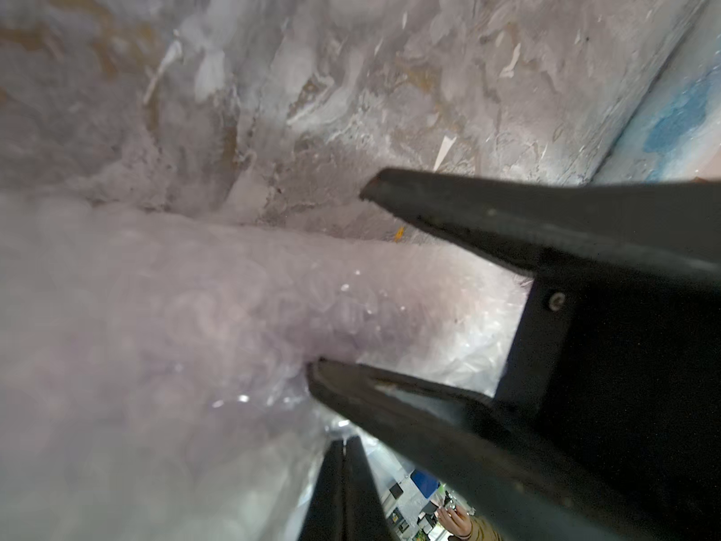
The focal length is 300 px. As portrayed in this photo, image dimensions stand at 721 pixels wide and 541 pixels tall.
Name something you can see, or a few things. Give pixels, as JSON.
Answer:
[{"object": "bottle", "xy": [248, 323]}]

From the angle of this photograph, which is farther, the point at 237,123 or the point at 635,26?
the point at 635,26

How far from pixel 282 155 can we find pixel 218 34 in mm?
33

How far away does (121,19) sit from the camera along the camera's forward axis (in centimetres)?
6.0

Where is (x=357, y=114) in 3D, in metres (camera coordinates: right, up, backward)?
(-0.001, 0.051, -0.108)

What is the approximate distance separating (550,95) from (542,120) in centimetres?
1.4

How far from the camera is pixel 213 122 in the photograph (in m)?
0.08

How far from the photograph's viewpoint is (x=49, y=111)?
59 mm

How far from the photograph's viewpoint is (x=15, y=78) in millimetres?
54

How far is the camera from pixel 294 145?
0.322 feet

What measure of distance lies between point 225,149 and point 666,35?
0.35 m

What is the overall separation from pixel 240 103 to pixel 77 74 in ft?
0.11

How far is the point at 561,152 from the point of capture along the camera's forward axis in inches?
9.83

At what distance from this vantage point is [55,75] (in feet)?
0.19

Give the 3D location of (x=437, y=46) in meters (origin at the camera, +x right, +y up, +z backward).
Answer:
(0.028, 0.077, -0.115)

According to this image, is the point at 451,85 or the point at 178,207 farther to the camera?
the point at 451,85

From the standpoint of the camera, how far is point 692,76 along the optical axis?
0.28m

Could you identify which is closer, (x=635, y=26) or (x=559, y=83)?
(x=559, y=83)
